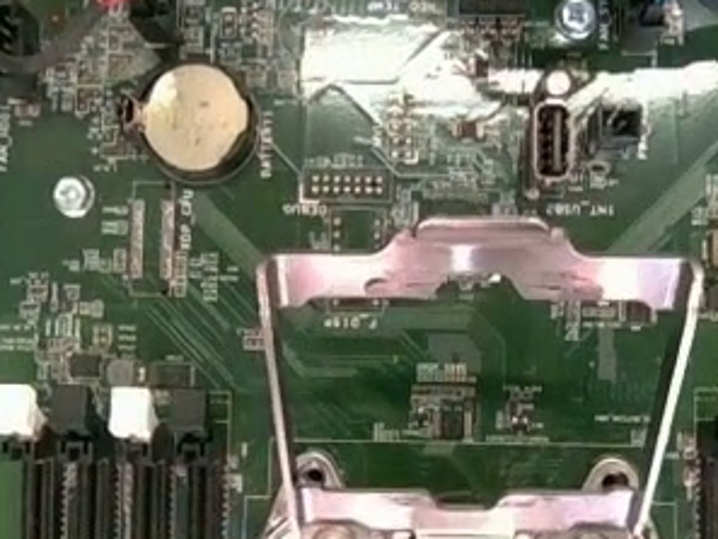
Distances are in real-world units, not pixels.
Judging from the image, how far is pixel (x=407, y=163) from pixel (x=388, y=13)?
Around 0.029 m
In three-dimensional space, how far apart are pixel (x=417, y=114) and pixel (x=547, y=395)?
Around 0.058 m
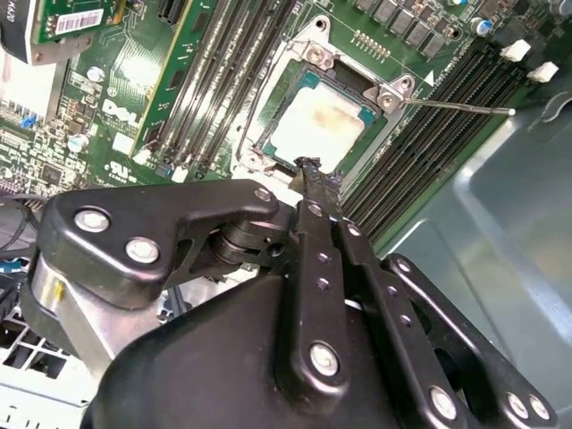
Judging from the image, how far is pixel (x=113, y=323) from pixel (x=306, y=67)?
Around 0.160 m
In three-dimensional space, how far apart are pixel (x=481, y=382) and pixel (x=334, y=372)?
Around 0.052 m
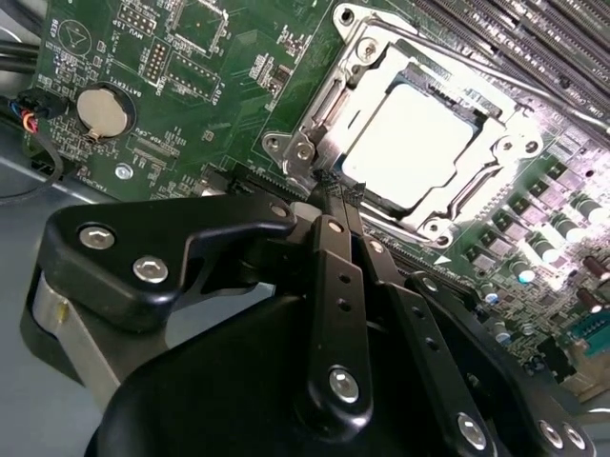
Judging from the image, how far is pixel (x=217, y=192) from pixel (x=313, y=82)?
Around 0.059 m
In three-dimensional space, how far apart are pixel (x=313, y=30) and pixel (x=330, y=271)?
Around 0.095 m
